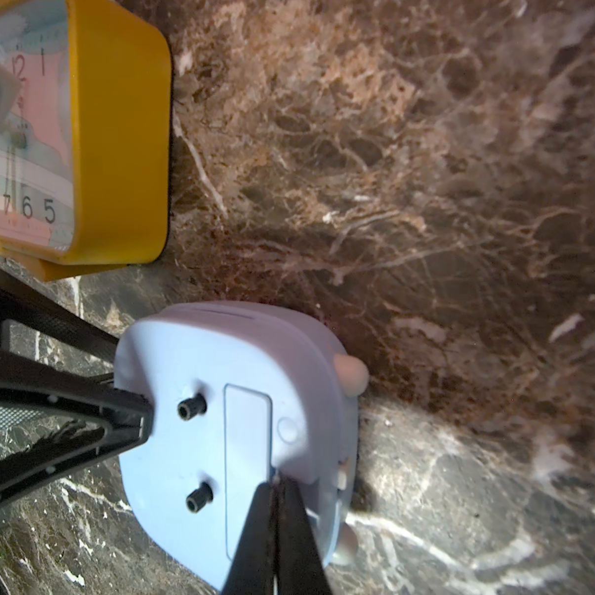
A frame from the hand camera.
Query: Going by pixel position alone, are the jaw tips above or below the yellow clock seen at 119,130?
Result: Below
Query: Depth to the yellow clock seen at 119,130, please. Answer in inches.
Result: About 5.1in
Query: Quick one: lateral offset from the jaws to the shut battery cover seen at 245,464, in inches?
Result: 0.4in left
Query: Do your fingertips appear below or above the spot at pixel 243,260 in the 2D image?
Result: Below
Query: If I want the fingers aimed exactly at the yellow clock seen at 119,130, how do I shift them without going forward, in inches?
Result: 2.4in left / 3.4in up
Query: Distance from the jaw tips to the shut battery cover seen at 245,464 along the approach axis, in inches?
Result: About 0.6in
